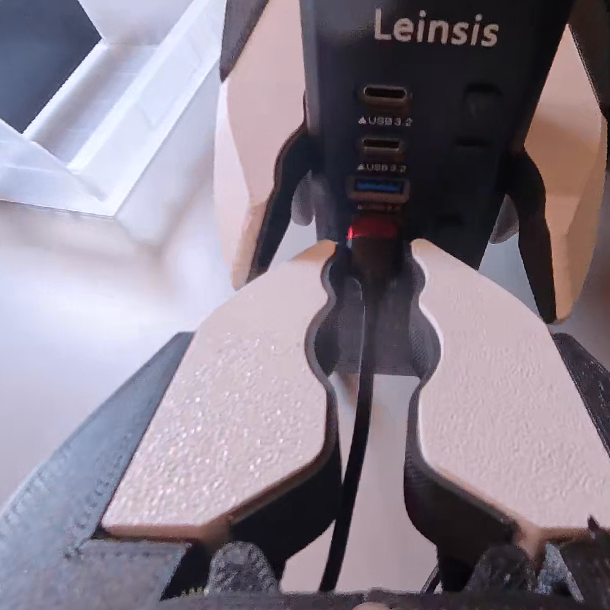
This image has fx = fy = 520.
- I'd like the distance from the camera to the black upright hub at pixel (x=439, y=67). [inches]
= 3.8
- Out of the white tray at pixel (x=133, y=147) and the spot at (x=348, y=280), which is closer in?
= spot at (x=348, y=280)
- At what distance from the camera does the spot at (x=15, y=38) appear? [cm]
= 43.3
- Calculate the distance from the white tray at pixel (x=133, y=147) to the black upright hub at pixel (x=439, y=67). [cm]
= 30.5
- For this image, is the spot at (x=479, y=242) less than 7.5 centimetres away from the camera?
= no
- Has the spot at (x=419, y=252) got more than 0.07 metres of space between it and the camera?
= yes
